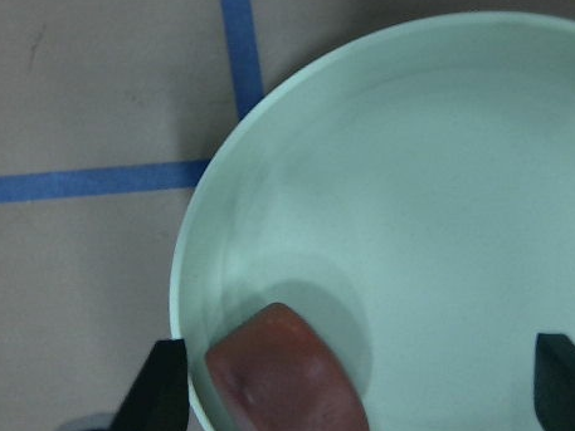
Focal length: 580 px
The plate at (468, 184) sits 0.08 m from the gripper's fingertips.
